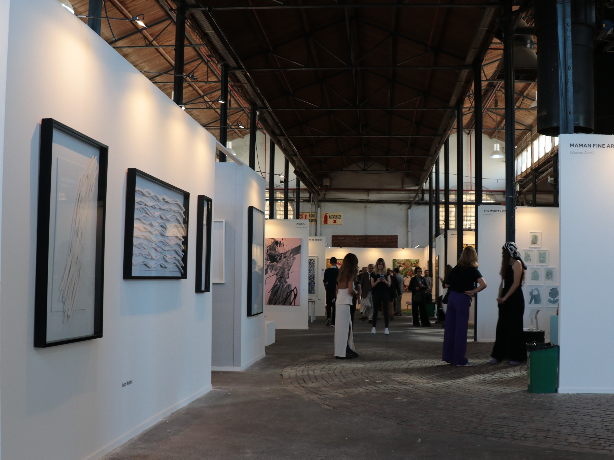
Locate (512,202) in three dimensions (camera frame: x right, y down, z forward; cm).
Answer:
(346, -46, 1112)

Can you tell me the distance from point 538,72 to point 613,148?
268cm

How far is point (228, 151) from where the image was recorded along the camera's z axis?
26.2ft

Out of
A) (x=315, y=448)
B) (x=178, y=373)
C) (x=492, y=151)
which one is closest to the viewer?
(x=315, y=448)

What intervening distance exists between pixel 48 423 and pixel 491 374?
19.1 feet

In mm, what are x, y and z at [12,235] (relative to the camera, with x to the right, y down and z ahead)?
(-1440, 28, 3393)

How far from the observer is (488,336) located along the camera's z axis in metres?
12.4

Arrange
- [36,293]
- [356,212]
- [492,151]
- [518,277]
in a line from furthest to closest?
[356,212] → [492,151] → [518,277] → [36,293]

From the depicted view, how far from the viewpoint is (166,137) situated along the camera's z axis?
579cm

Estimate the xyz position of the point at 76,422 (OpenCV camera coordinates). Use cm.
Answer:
(-138, 115, 408)

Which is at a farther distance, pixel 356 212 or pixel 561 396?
pixel 356 212

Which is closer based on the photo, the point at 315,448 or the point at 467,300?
the point at 315,448

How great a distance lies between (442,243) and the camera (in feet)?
67.6

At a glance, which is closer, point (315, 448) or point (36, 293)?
point (36, 293)

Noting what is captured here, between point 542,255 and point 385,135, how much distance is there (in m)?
8.95

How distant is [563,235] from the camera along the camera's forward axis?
6.88 m

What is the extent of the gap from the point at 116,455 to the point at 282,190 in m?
27.7

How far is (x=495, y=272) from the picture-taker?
12223 mm

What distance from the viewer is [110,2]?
15822mm

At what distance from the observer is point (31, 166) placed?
3574 mm

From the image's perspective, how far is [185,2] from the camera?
36.6 feet

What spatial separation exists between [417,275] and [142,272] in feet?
40.4

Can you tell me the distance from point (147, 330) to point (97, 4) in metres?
4.02
